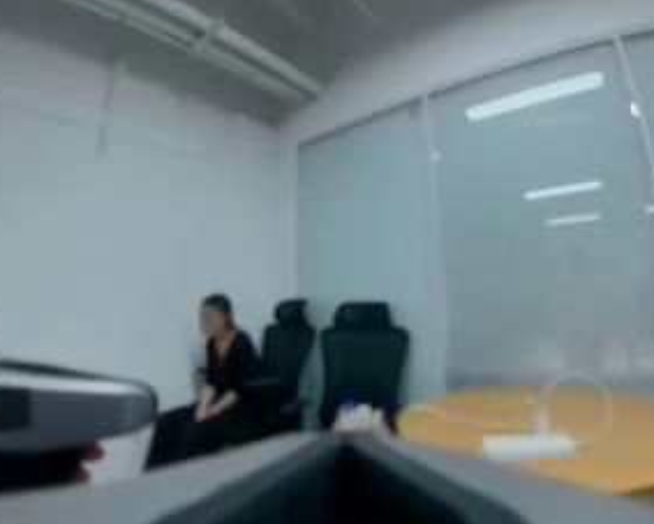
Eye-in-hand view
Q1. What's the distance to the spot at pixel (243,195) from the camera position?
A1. ~2.56 metres

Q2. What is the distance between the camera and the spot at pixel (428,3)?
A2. ~1.98 metres

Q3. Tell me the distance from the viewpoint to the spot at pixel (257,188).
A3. ~2.65 metres

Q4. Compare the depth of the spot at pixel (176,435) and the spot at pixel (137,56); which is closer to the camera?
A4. the spot at pixel (176,435)

